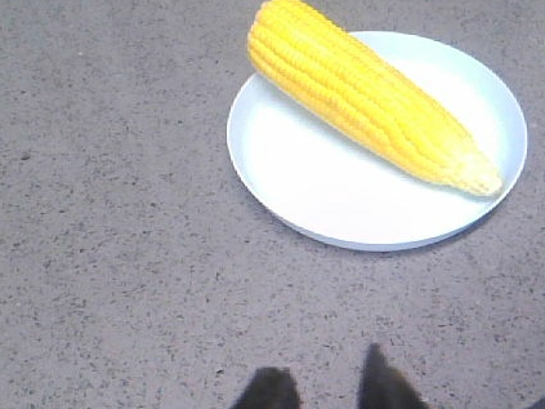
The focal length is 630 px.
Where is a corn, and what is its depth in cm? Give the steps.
Location: (300, 50)
Opposite edges: (254, 19), (499, 189)
Apparent size = √((499 − 254)² + (189 − 19)²) = 298 px
True size ≈ 18.0 cm
Distance = focal length × true size / apparent size = 630 × 18.0 / 298 = 38.1 cm
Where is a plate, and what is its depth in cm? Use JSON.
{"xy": [324, 185], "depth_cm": 38.2}
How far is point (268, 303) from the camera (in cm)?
34.0
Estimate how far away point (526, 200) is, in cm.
38.1
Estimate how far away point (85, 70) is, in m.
0.45
